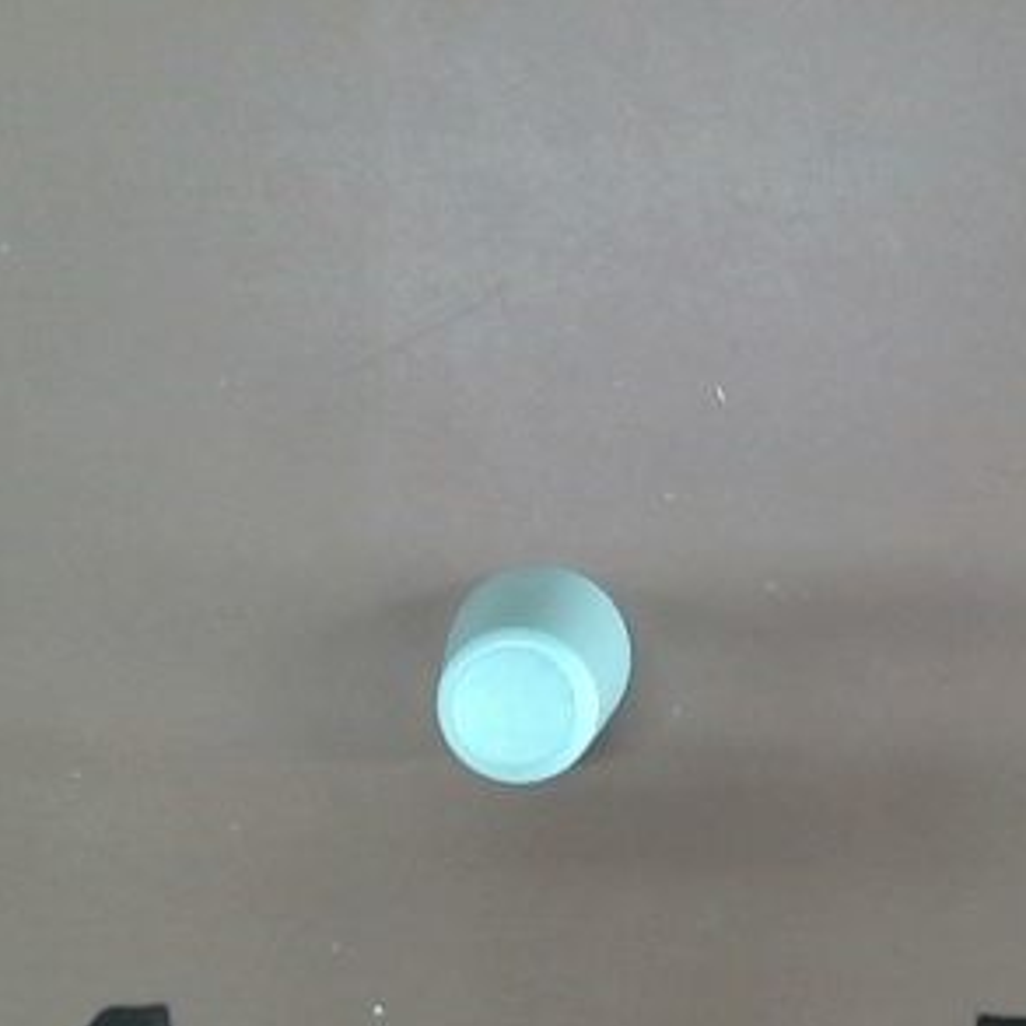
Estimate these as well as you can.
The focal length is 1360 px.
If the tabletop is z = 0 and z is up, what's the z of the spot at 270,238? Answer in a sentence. Relative to the tabletop, the height of the spot at 270,238 is 0 mm.
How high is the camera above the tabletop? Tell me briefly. The camera is 543 mm above the tabletop.
